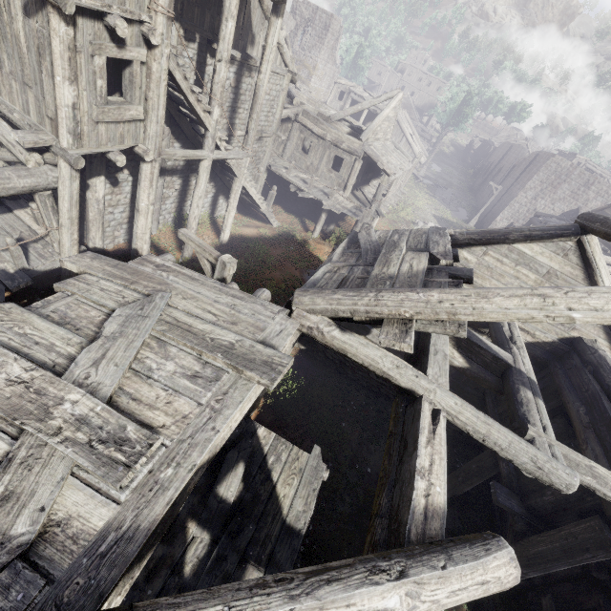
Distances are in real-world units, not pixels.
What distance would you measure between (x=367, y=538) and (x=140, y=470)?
264 centimetres

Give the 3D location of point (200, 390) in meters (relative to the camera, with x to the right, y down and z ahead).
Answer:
(-1.12, 0.91, 3.24)

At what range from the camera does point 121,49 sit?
22.7ft

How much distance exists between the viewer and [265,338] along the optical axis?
4.16 m

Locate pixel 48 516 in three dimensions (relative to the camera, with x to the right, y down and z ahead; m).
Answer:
(-1.81, 1.49, 2.15)

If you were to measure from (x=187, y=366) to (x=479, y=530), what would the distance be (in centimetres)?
1078

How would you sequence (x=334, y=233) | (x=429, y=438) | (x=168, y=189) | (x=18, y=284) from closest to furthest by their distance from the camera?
(x=429, y=438)
(x=18, y=284)
(x=168, y=189)
(x=334, y=233)

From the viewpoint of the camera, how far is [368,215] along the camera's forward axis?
18625 millimetres

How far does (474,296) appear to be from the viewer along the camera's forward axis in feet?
12.8

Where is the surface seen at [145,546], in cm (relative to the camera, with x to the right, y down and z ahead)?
(-131, 198, 250)

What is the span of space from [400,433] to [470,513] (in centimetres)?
800

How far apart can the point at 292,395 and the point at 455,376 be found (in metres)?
5.38

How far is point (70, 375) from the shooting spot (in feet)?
9.67

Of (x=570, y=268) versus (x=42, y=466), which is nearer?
(x=42, y=466)

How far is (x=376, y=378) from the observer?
11.4 meters

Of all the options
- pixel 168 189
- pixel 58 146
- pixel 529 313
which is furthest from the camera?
pixel 168 189

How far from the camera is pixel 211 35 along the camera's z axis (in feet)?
35.3

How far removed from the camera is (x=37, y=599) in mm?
1841

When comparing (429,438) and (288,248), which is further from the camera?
(288,248)

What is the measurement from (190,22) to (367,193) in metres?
14.5

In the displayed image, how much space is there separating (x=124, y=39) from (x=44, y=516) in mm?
9232

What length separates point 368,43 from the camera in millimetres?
57875

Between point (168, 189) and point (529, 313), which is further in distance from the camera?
point (168, 189)
